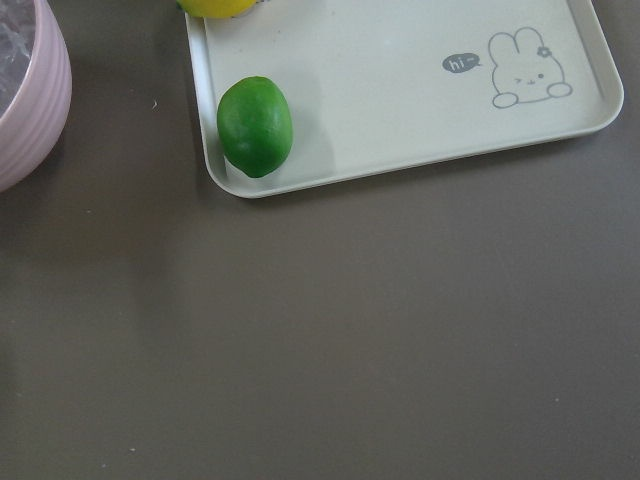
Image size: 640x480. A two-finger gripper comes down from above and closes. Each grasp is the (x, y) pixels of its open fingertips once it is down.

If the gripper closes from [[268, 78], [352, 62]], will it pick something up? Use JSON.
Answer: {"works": false, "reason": "finger_hits_object"}

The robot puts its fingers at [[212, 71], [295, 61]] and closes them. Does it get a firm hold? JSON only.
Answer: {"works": false, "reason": "misses"}

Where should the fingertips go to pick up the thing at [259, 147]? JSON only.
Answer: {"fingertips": [[210, 144], [307, 126]]}

